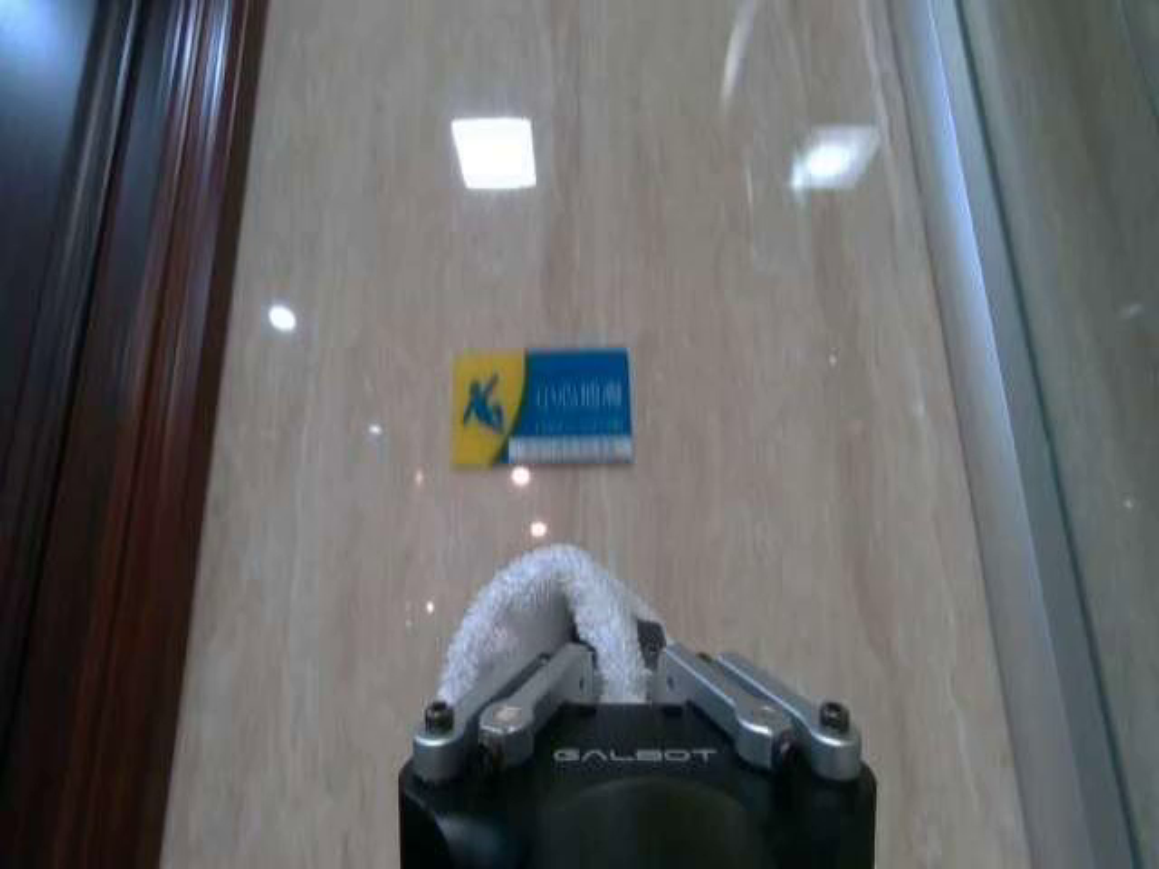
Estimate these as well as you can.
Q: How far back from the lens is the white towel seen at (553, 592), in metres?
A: The camera is 0.189 metres from the white towel seen at (553, 592).
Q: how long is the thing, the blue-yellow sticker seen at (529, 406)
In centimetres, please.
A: Estimated 12.3 centimetres.
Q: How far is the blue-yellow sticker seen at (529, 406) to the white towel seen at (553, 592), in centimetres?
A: It's about 23.1 centimetres.
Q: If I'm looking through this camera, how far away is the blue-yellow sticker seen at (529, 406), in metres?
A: I'd estimate 0.411 metres.
